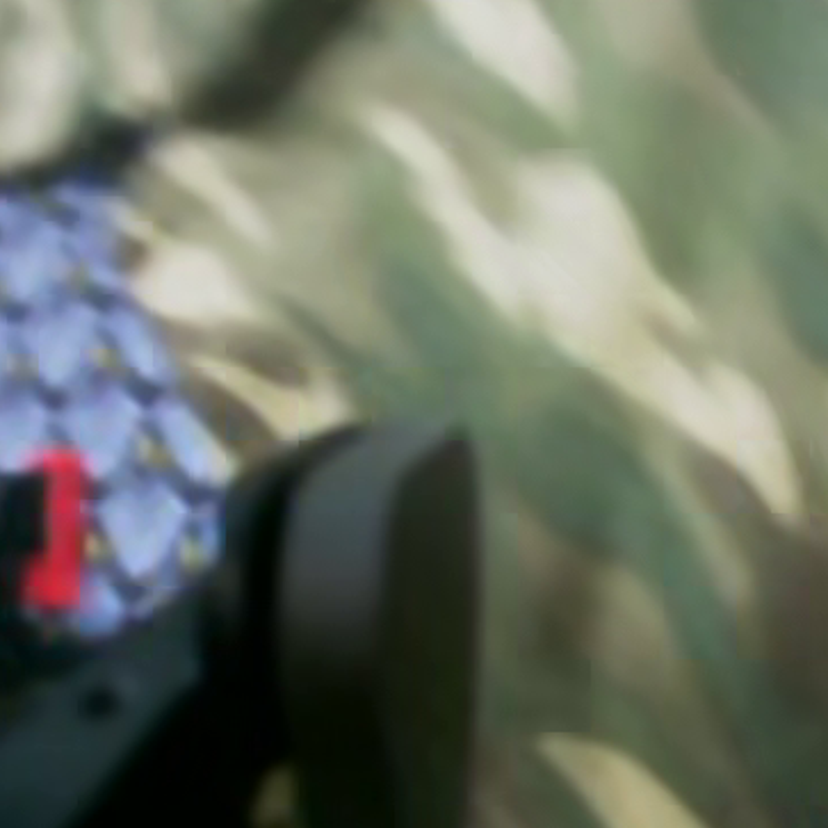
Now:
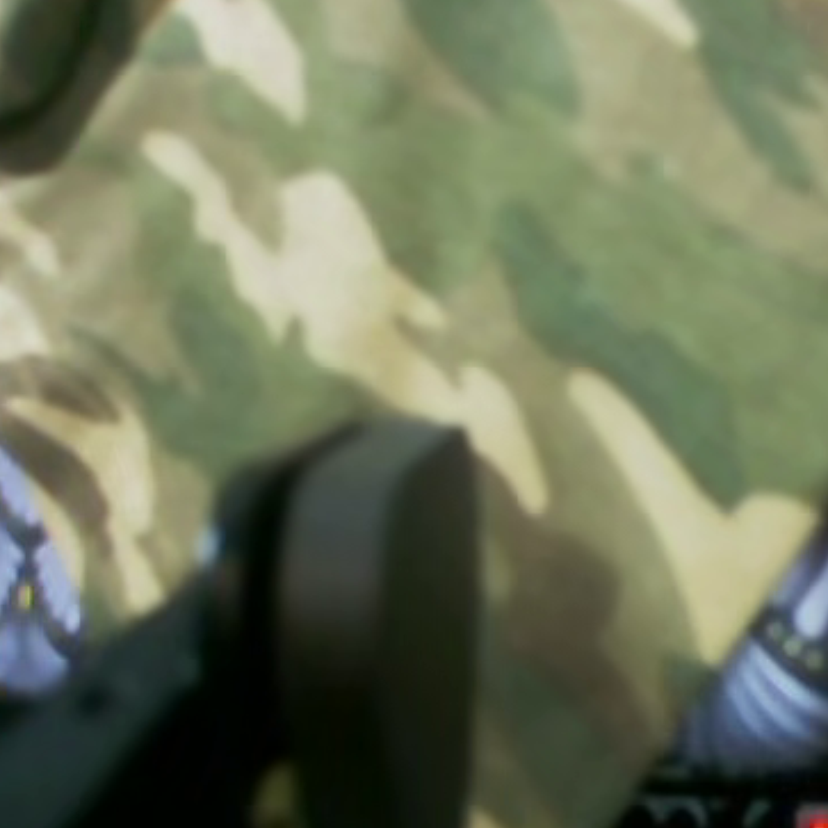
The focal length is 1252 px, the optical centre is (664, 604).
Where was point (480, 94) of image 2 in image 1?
[763, 103]
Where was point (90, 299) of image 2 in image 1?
[293, 266]
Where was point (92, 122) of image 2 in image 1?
[312, 91]
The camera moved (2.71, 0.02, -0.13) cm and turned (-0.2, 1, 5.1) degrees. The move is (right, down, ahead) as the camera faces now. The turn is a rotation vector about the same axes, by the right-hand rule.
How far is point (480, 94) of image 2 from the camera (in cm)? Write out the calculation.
Same point in image 1: (763, 103)
Lens distortion: small
Corrected for the turn = (763, 103) rotated by (0.2, -1, -5.1) degrees = (696, 93)
Parallax in x = 696 - 480 = 216 px
Pixels from centre = 696 - 664 = 32 px
Depth = (focal length * move right - pixels from centre * move ahead) / parallax = (1252 * 2.71 - 32 * (-0.13)) / 216 = (3392.92 - (-4.16)) / 216 = 3397.08 / 216 = 15.7 cm
